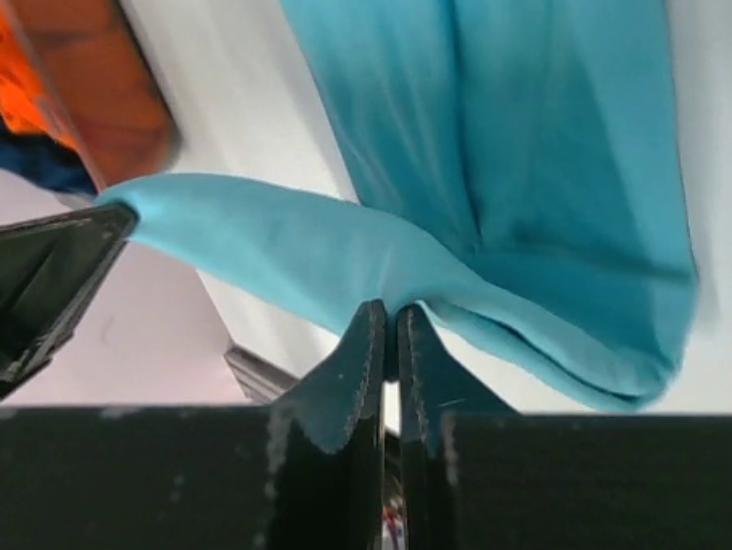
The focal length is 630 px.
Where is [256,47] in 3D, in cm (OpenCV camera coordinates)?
(-7.2, -15.0, 40.7)

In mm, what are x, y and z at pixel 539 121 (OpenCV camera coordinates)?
(69, -61, 242)

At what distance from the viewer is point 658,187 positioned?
8.87 inches

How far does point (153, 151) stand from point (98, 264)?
0.907 feet

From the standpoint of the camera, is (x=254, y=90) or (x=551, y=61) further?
(x=254, y=90)

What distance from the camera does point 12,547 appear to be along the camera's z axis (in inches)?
1.56

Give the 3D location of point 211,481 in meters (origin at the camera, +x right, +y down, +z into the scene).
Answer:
(-0.010, 0.013, 0.041)

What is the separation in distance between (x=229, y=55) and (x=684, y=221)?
0.334m

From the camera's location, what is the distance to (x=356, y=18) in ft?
0.938

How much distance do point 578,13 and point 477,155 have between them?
0.269ft

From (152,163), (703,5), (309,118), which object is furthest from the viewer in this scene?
(152,163)

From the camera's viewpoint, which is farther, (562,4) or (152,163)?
(152,163)

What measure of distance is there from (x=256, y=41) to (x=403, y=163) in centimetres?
16.1

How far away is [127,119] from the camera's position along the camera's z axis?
53.3 centimetres

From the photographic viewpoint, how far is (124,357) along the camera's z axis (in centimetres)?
81.4

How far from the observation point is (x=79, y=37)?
497 mm

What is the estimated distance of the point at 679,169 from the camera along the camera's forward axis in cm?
21.9

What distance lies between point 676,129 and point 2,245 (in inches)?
11.31

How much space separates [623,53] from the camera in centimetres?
20.4

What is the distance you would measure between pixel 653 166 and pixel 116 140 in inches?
17.63

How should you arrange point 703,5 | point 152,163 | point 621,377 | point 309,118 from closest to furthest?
point 703,5 → point 621,377 → point 309,118 → point 152,163

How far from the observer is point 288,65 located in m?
0.388
